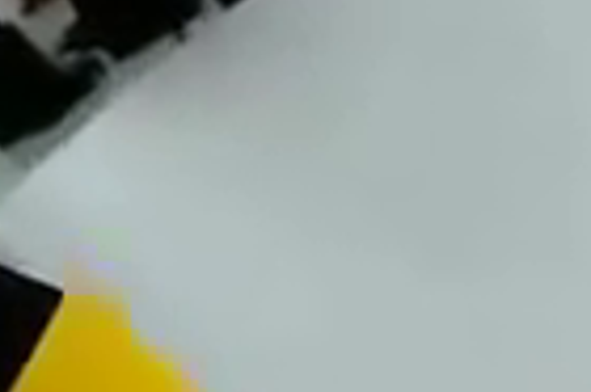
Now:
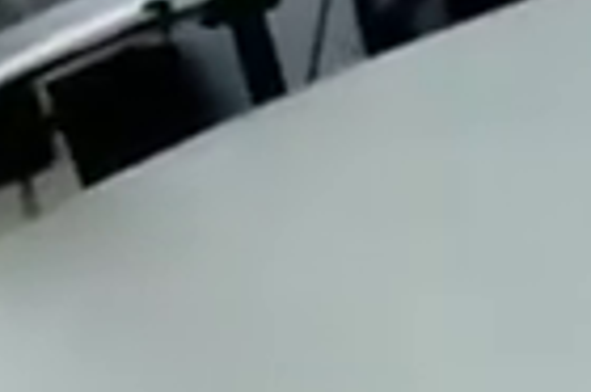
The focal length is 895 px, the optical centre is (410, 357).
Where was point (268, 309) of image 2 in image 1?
[435, 77]
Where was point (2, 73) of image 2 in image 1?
out of view
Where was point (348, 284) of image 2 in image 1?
[512, 40]
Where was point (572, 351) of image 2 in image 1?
out of view
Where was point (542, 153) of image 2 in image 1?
out of view
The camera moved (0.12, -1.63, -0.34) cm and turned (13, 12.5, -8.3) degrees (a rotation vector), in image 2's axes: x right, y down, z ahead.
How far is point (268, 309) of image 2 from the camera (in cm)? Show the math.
Same point in image 1: (435, 77)
Lens distortion: too large to triangulate
Depth ≈ 37.2 cm
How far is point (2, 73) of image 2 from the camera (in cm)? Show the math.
Same point in image 1: out of view, so can't triangulate
Depth ≈ 55.7 cm
